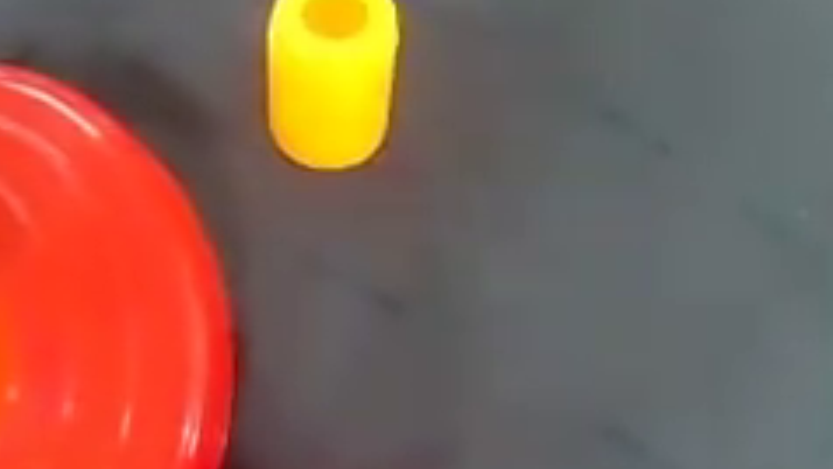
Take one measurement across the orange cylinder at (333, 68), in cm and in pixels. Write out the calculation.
Physical size: about 2.8 cm
Edge pixels: (267, 68), (393, 68)
Size in pixels = 393 - 267 = 126 px
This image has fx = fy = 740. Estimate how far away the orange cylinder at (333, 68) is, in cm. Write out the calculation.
Depth = focal length * physical size / size in pixels = 740 * 2.8 / 126 = 16.4 cm
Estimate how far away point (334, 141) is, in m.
0.181
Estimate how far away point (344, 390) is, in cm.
18.6
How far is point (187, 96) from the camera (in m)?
0.195
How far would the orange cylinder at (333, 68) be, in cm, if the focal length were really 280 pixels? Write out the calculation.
Depth = focal length * physical size / size in pixels = 280 * 2.8 / 126 = 6.2 cm
